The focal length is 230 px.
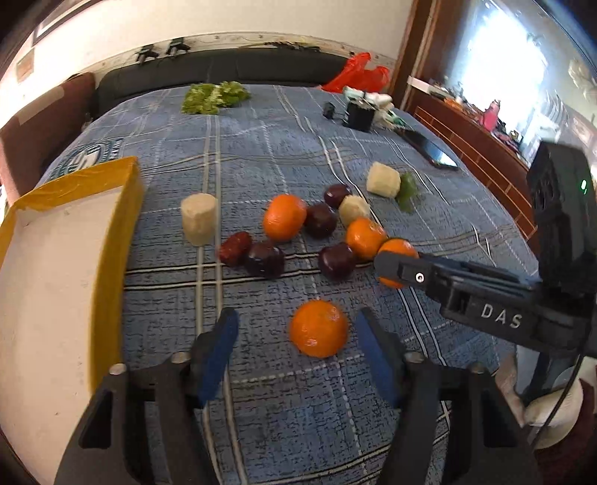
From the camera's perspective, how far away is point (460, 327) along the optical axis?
0.156m

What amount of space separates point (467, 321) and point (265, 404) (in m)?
0.113

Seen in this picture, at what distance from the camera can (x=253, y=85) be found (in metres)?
0.490

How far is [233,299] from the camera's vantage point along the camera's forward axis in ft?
0.490

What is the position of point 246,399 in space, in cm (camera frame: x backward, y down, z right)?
(-10.9, 8.5, -2.9)

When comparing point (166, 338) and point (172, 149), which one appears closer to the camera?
point (166, 338)

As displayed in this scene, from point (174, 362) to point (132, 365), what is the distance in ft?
0.250

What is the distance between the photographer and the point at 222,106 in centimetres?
37.7

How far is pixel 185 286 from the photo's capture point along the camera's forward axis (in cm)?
14.8

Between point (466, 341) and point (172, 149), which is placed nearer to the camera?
point (466, 341)

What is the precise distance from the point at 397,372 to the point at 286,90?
621 millimetres

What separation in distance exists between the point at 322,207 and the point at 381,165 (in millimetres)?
108

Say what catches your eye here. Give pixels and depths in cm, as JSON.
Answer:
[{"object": "yellow-rimmed box", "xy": [126, 179], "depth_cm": 15.3}, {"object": "blue plaid tablecloth", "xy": [283, 141], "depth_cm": 28.5}, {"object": "lone orange", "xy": [319, 328], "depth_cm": 12.0}]

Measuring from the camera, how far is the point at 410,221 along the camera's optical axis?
23.4 centimetres

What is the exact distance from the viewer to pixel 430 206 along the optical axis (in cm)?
24.6

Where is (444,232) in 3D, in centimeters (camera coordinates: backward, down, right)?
(-23.2, -2.2, 17.6)

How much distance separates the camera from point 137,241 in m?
0.163
